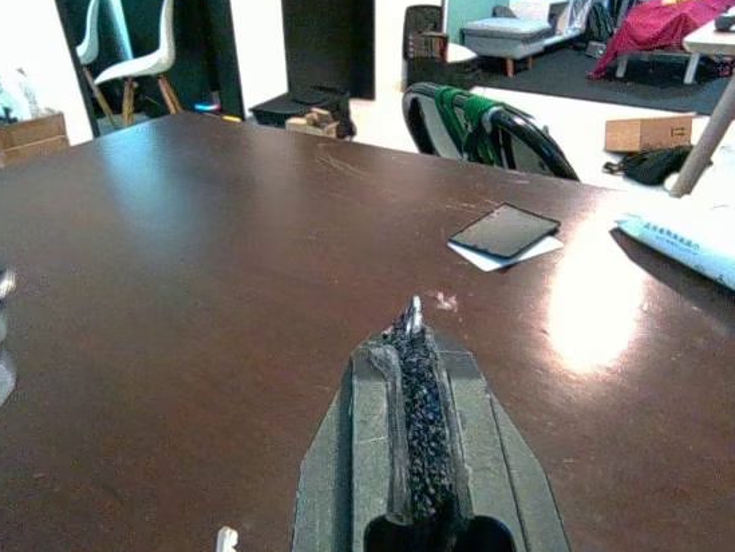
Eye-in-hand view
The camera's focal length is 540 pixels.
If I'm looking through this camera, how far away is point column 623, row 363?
31.6 cm

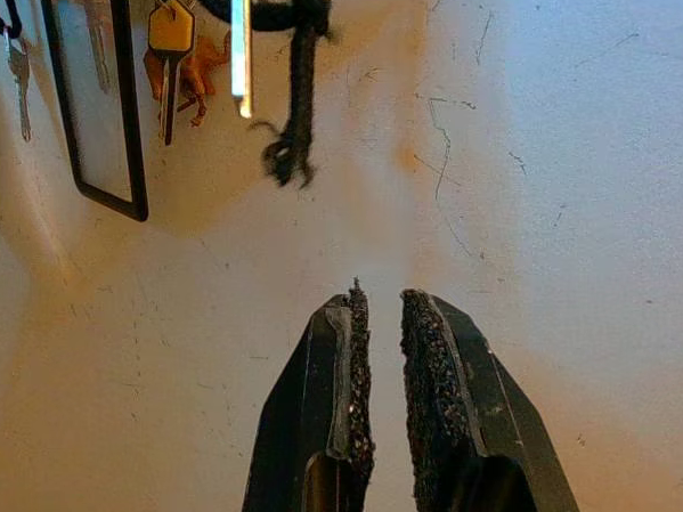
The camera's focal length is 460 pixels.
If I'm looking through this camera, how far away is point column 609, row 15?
11.4 cm

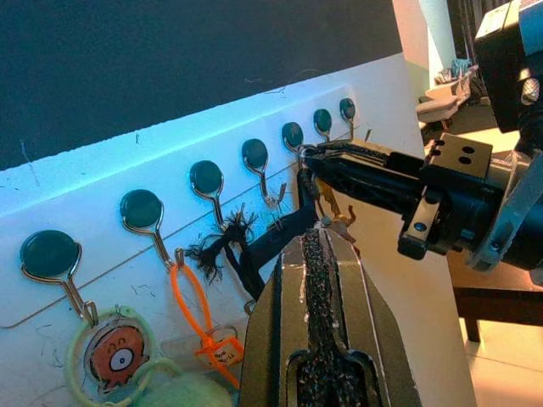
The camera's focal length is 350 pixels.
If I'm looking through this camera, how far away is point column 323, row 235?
10.1 cm

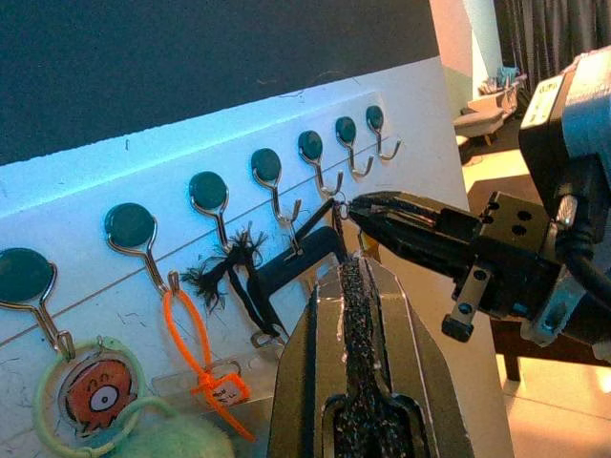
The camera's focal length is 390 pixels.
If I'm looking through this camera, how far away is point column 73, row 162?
14.0 cm

